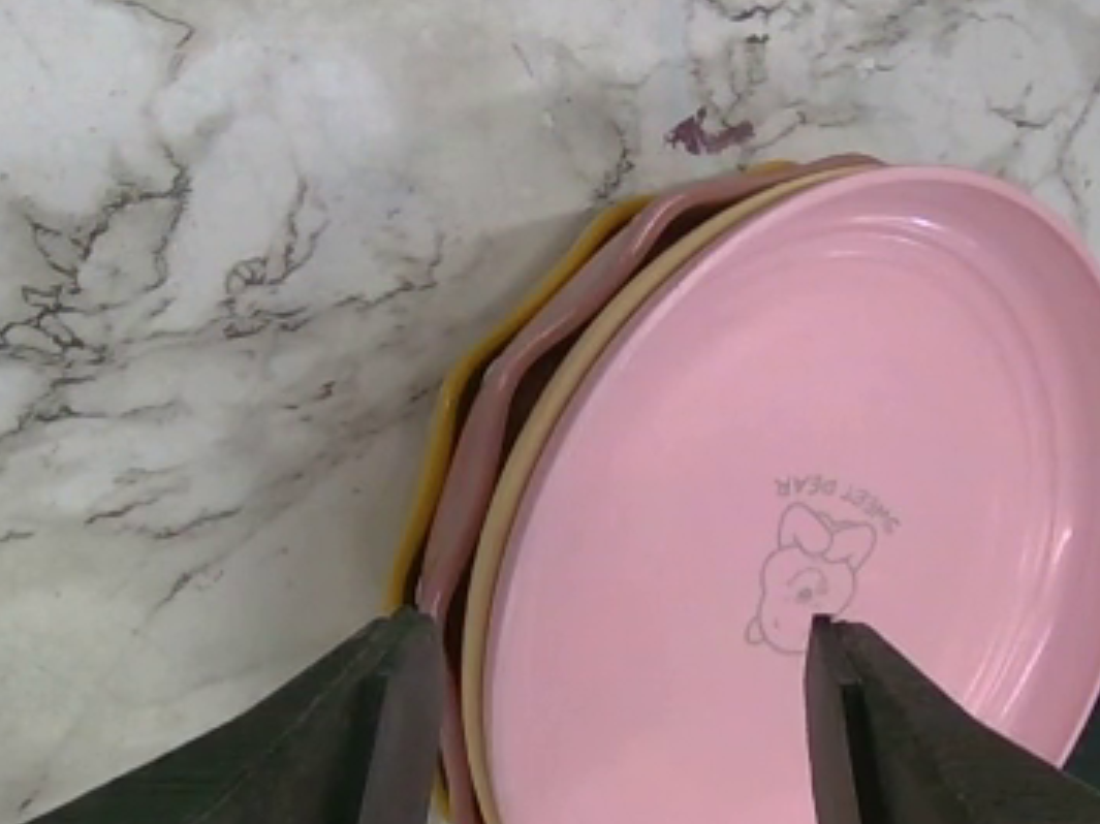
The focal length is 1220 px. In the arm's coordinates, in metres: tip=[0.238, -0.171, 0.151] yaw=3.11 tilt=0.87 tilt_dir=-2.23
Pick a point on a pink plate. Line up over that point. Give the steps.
Pink plate: at (869, 416)
Spot straight below the gripper: (277, 477)
Gap right in the image ≈ 0.126 m
Gap up in the image ≈ 0.008 m
Image right, in the arm's axes = (cos(yaw), sin(yaw)) = (cos(3.11), sin(3.11)) = (-1.000, 0.032)
Image up, in the arm's axes = (-sin(yaw), cos(yaw)) = (-0.032, -1.000)
Move = gap right × image right + gap up × image up = 0.126 × (-1.000, 0.032) + 0.008 × (-0.032, -1.000) = (-0.126, -0.004) m
Target = tip + move = (0.238, -0.171) + (-0.126, -0.004) = (0.112, -0.175) m
Length of the move = √((-0.126)² + (-0.004)²) = 0.126 m
Lined up already (within 0.02 m)? 0.126 ≥ 0.02, so no
